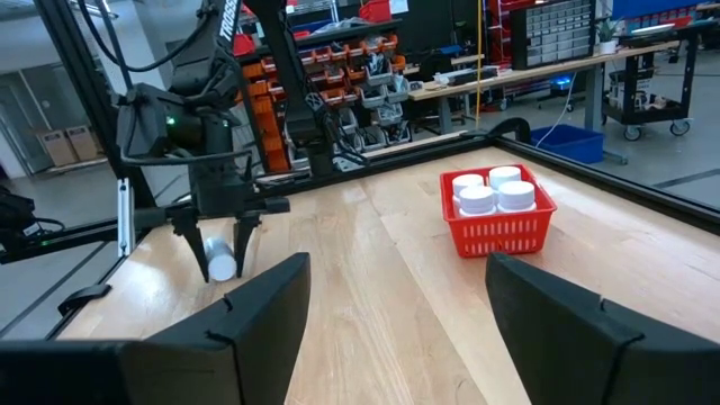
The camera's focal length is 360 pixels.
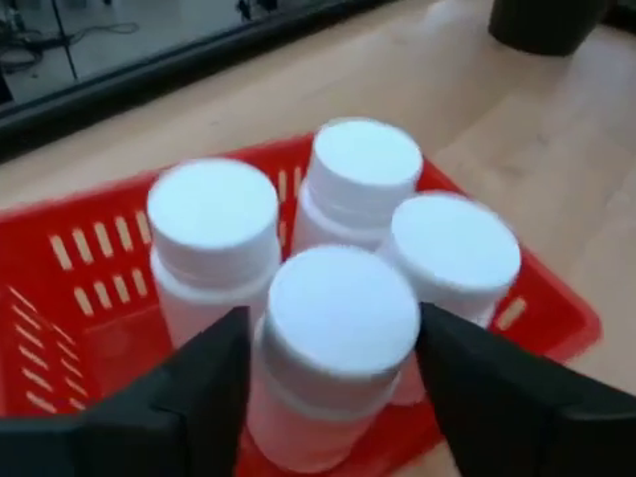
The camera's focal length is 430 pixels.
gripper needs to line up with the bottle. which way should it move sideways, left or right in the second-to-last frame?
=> left
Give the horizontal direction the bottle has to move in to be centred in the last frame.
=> left
